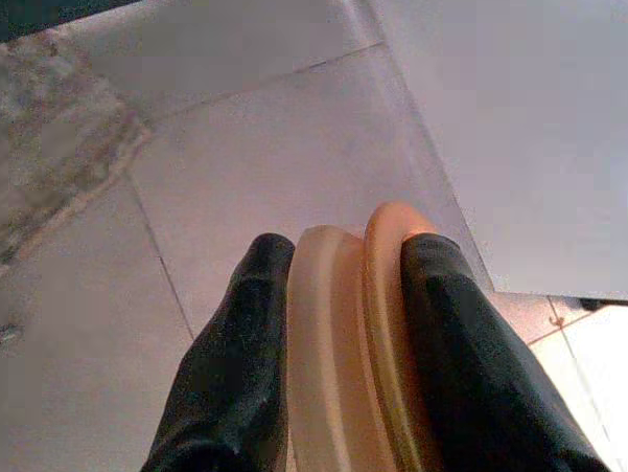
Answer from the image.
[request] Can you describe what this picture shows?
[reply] Two black gripper fingers hold a peach-coloured, rounded object above a floor of large tiles, with a brownish rug-like patch at the left and a plain pale surface at the right.
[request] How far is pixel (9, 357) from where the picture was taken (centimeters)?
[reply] 63.0
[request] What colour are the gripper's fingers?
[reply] The gripper's fingers are black.
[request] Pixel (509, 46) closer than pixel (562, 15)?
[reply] no
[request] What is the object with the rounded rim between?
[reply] The two gripper fingers
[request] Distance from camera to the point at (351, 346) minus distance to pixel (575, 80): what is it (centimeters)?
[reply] -34.9
